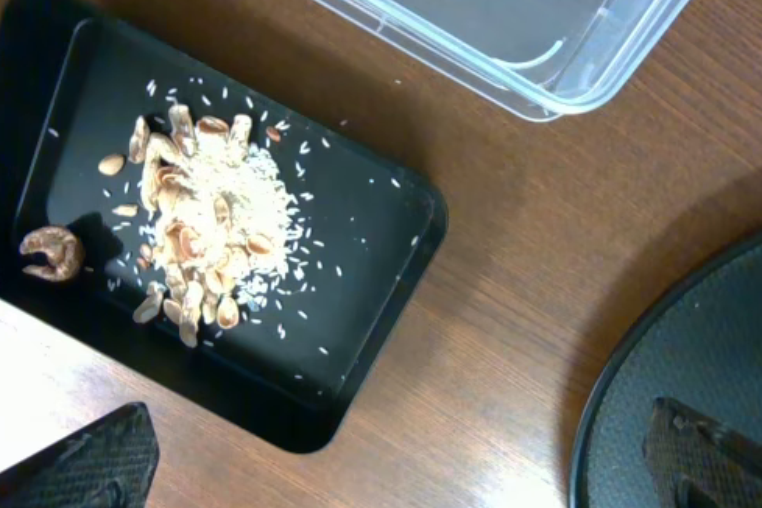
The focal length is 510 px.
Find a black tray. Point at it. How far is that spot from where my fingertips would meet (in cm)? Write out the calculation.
Where the fingertips would meet: at (400, 429), depth ≈ 9.5 cm
Black tray: at (77, 63), depth ≈ 30.8 cm
Forward = object depth - fingertip depth = 30.8 - 9.5 = 21.3 cm
Right of the fingertips ≈ -20.1 cm
Down from the fingertips ≈ -14.9 cm
Distance = √(forward² + right² + down²) = √(21.3² + (-20.1)² + (-14.9)²) = 32.9 cm
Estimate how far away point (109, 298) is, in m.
0.341
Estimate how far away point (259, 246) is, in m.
0.318
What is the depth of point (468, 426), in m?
0.336
